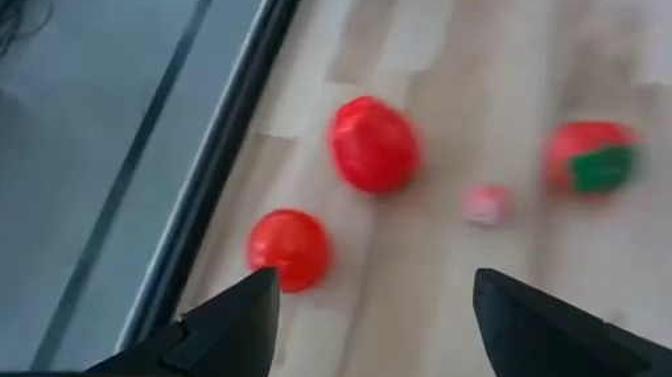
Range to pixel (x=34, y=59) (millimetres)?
Roughly 2119 millimetres

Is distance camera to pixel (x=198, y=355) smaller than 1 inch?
No

